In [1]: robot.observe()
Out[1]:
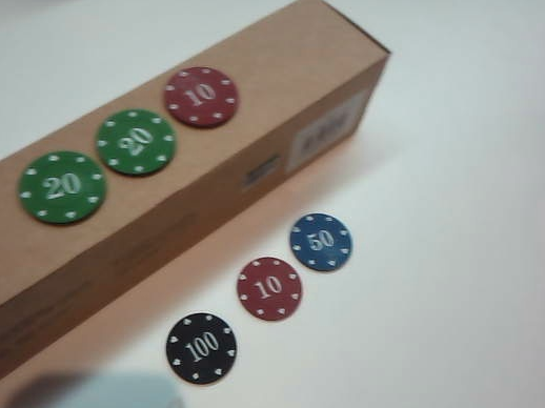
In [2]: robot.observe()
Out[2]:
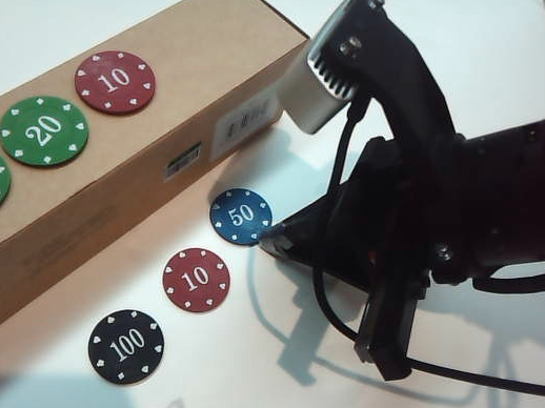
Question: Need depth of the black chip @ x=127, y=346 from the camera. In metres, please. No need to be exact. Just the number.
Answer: 0.25

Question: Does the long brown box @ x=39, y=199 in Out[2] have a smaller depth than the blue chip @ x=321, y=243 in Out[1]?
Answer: Yes

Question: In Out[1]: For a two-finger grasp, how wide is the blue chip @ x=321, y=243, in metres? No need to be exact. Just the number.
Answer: 0.04

